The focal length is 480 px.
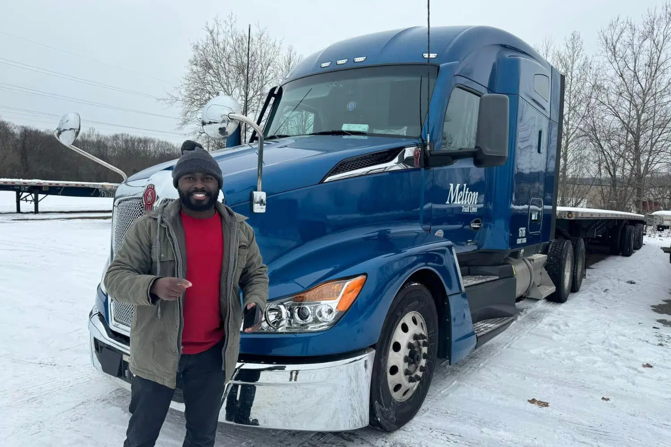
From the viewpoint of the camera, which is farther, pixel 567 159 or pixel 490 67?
pixel 567 159

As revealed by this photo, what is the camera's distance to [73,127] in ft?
10.6

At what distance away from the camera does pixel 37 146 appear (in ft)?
163

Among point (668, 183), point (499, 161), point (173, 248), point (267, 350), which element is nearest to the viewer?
point (173, 248)

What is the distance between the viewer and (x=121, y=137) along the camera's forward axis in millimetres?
54188

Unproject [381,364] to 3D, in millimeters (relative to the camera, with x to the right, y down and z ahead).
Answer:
(269, 830, 2832)

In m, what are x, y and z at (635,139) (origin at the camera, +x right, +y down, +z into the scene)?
(16.34, -4.59, 26.31)

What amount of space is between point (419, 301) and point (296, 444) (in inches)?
46.4

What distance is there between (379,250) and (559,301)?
5.34m

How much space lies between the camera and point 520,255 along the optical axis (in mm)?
5578

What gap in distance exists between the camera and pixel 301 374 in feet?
8.21

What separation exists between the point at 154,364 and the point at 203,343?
222mm

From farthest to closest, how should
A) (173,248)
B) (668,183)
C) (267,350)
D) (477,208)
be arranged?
1. (668,183)
2. (477,208)
3. (267,350)
4. (173,248)

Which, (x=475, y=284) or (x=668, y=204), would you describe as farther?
(x=668, y=204)

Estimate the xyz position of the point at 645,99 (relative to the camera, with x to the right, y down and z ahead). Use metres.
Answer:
(16.90, -6.77, 26.36)

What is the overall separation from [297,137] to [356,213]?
1087 mm

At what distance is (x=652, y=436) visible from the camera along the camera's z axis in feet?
10.6

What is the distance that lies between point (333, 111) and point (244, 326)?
236 centimetres

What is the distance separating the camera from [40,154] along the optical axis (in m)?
48.8

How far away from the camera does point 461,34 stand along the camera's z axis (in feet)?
13.9

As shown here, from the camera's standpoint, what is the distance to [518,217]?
507 cm

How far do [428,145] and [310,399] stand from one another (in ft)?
6.87

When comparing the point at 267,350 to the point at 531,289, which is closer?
the point at 267,350
